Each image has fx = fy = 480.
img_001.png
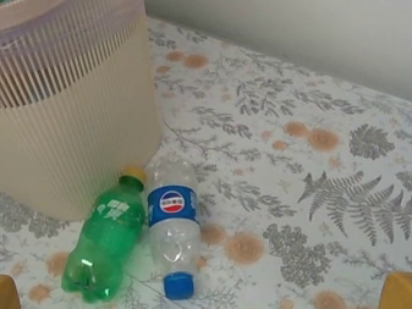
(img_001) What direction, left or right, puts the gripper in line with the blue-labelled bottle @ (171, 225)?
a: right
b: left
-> b
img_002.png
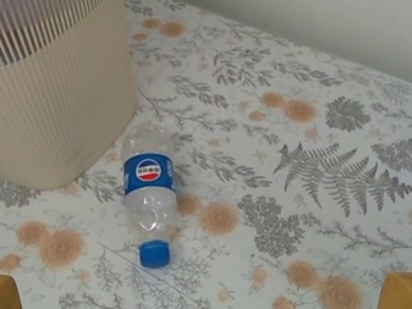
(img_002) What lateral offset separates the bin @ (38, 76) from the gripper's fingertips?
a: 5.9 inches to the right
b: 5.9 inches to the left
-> b
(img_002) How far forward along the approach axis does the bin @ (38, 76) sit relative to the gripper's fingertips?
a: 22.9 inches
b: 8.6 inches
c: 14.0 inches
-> c
